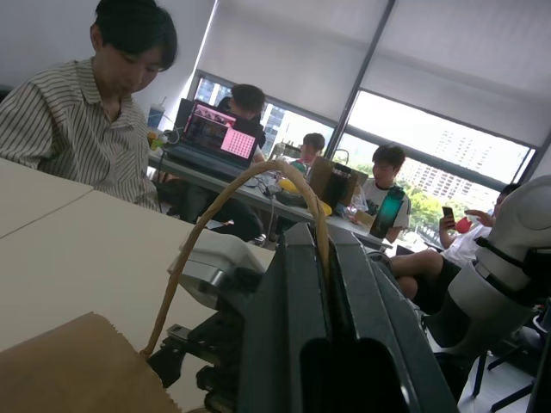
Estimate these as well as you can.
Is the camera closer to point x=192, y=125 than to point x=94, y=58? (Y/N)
N.

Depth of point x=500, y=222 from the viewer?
Roughly 30.9 centimeters.

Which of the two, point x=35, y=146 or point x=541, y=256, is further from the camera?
Point x=35, y=146.

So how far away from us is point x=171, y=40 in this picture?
Roughly 87.9 centimeters.

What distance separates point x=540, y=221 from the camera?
Roughly 27.6 centimeters.

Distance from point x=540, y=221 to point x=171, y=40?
Roughly 89.3 centimeters.

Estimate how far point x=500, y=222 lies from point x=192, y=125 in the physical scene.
Roughly 130.1 centimeters.

